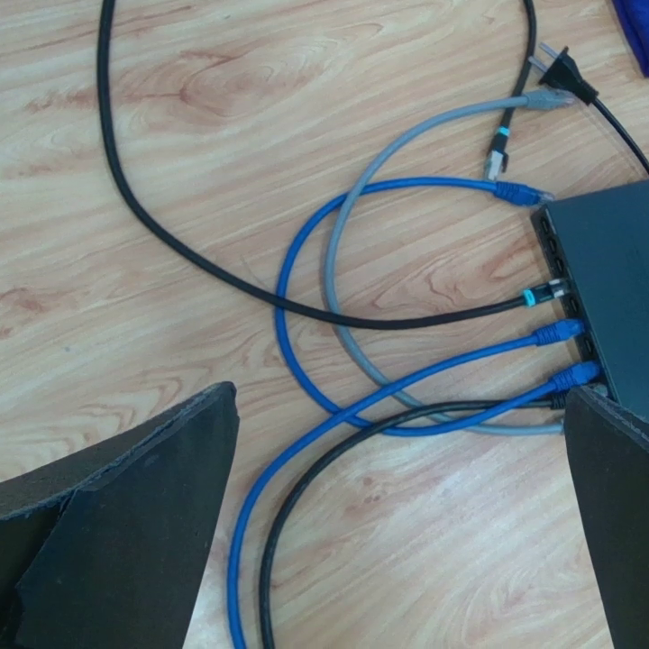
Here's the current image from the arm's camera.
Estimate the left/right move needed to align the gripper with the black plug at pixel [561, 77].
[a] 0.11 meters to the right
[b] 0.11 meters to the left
a
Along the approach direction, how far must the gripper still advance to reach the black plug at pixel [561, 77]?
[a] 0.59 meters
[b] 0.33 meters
b
